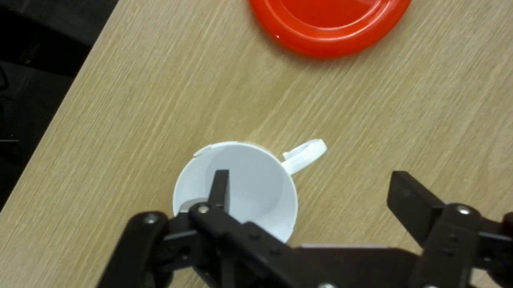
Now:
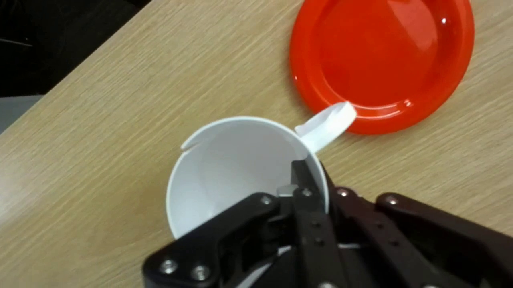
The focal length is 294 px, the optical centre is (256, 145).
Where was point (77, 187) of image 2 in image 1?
[94, 233]
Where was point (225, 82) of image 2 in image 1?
[203, 62]
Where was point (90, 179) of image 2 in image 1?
[105, 217]
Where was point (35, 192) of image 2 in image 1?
[53, 258]
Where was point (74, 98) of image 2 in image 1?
[64, 140]
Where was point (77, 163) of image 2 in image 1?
[88, 206]
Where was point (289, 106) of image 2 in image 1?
[273, 59]
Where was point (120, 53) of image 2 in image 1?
[95, 77]
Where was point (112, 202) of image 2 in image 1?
hidden
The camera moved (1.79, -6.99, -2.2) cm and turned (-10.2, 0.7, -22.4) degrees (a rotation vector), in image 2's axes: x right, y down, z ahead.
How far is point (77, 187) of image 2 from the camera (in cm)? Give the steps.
Match in image 1: (94, 233)
Lens distortion: small
Without the rotation = (94, 233) rotated by (10.2, -0.7, 22.4) degrees = (81, 113)
Disparity in y = 113 − 187 = -74 px
Pixels from centre = 113 − 145 = -32 px
Depth = (focal length × move down − pixels from centre × move ahead) ÷ disparity = (294 × (-6.99) − (-32) × (-2.2)) ÷ (-74) = (-2055.06 − 70.4) ÷ (-74) = -2125.46 ÷ (-74) = 28.7 cm
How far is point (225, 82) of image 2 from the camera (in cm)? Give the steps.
Match in image 1: (203, 62)
Lens distortion: small
Without the rotation = (203, 62) rotated by (10.2, -0.7, 22.4) degrees = (244, -13)
Disparity in y = -13 − 82 = -95 px
Pixels from centre = -13 − 145 = -158 px
Depth = (focal length × move down − pixels from centre × move ahead) ÷ disparity = (294 × (-6.99) − (-158) × (-2.2)) ÷ (-95) = (-2055.06 − 347.6) ÷ (-95) = -2402.66 ÷ (-95) = 25.3 cm
